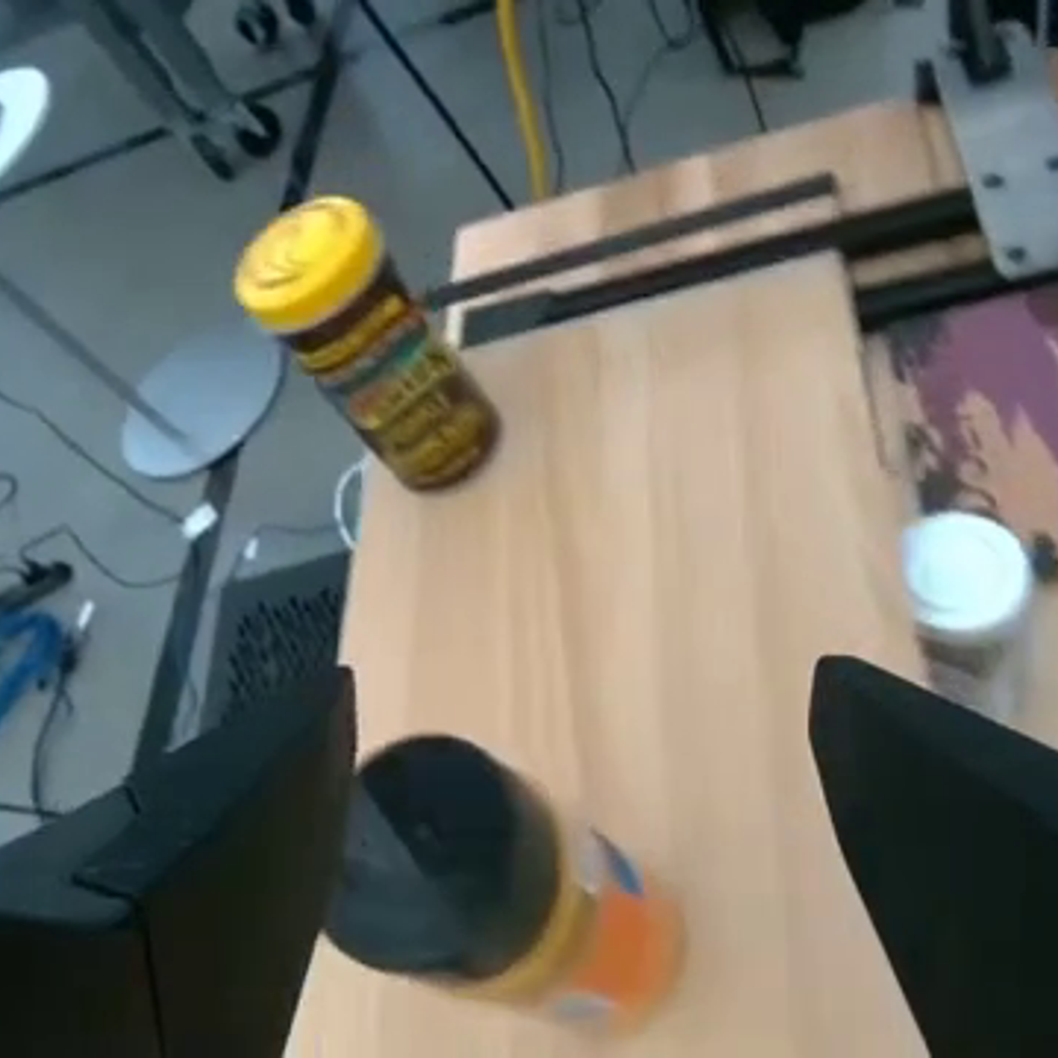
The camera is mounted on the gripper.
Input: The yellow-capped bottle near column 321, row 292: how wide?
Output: 4.3 centimeters
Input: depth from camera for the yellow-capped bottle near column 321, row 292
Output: 29.0 centimeters
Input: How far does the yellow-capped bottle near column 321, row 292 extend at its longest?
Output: 11.2 centimeters
